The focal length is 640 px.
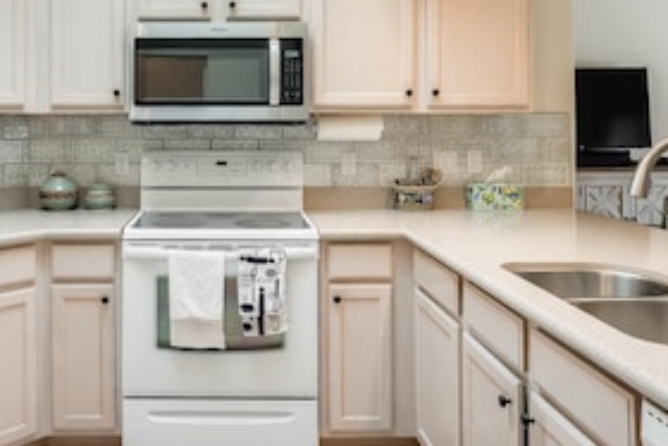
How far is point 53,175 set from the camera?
2805 mm

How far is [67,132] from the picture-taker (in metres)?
2.87

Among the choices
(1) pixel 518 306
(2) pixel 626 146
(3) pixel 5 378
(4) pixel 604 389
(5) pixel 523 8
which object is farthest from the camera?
(2) pixel 626 146

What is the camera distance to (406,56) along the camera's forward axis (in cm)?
282

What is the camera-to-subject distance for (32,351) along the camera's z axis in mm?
2421

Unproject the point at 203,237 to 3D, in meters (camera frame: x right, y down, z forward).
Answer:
(-0.51, 0.05, 2.46)

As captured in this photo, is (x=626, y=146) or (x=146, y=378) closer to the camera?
(x=146, y=378)

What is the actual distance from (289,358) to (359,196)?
0.91 m

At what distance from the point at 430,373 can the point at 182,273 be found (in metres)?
0.95

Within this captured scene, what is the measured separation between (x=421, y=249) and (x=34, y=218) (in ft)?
5.23

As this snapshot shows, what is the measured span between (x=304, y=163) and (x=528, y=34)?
115 centimetres

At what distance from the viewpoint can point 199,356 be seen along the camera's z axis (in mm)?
2510

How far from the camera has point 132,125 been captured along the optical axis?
114 inches

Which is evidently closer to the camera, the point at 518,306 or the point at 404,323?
the point at 518,306

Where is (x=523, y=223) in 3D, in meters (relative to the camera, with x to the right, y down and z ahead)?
(0.75, -0.03, 2.82)

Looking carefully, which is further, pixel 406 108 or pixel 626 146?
pixel 626 146

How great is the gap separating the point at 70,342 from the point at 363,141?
5.24 feet

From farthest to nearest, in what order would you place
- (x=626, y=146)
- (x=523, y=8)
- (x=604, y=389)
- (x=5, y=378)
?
(x=626, y=146) → (x=523, y=8) → (x=5, y=378) → (x=604, y=389)

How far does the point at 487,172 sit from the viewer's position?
10.6ft

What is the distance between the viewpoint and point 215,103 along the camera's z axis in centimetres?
260

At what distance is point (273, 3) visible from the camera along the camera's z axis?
269 cm

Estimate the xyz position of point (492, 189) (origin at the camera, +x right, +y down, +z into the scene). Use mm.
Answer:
(688, -177, 3055)

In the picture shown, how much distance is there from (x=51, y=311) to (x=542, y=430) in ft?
5.82
